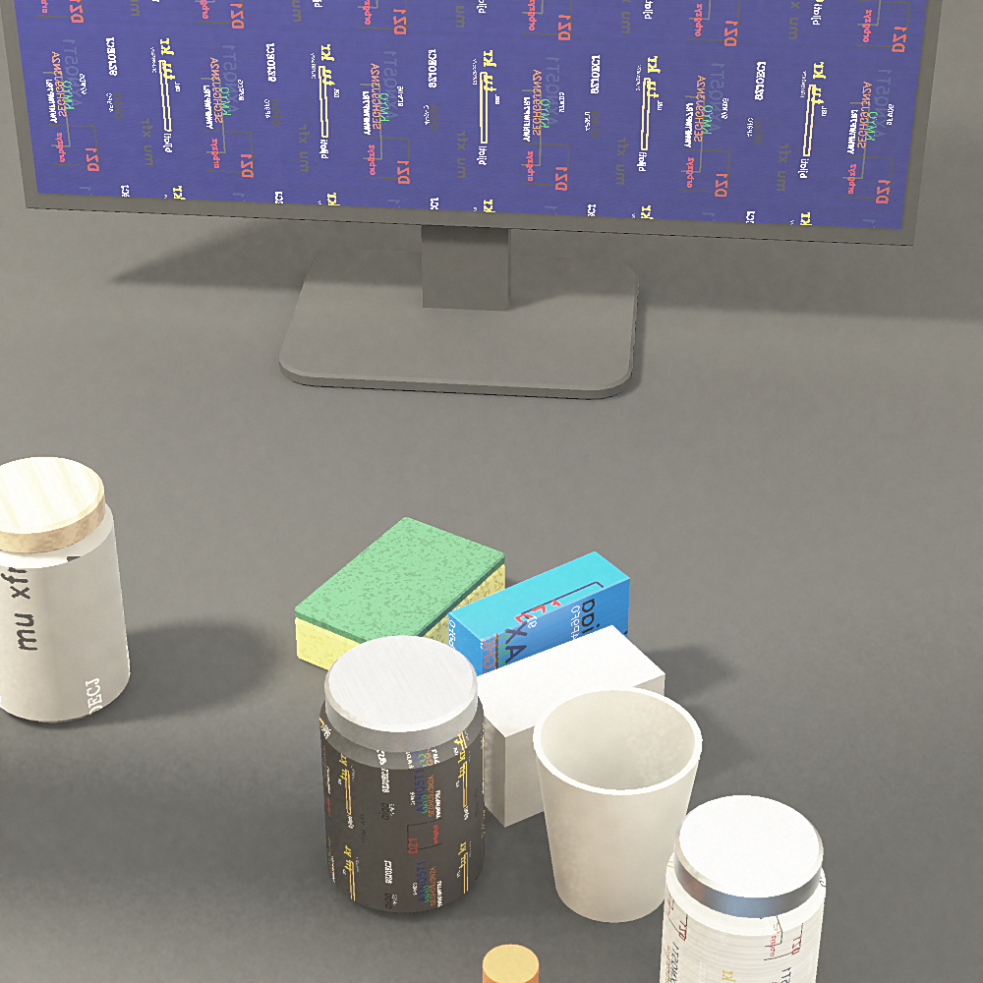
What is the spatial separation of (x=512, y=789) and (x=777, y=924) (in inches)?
7.50

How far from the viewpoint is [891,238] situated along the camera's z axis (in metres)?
1.368

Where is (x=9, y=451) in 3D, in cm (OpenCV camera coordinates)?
(-28.4, -2.3, 131.0)

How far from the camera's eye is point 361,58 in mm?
1334

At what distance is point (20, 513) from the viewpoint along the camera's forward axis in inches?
41.13

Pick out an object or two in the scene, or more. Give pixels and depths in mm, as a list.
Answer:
- jar [403,774]: 939 mm

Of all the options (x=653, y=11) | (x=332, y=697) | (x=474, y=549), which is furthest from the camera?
(x=653, y=11)

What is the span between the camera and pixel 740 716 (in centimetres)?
110.6

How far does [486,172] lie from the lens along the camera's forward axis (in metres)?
1.368

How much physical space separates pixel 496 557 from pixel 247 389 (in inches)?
10.79

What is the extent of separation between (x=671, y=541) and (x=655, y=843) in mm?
303

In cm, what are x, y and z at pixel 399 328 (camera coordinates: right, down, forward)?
(-5.8, -10.3, 141.2)

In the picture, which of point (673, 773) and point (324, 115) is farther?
point (324, 115)

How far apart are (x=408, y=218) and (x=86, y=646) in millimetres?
423

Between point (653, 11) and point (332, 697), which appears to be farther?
point (653, 11)

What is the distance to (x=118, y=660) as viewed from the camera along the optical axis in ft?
3.615

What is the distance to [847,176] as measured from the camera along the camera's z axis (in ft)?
4.419

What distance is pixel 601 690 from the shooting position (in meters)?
0.989
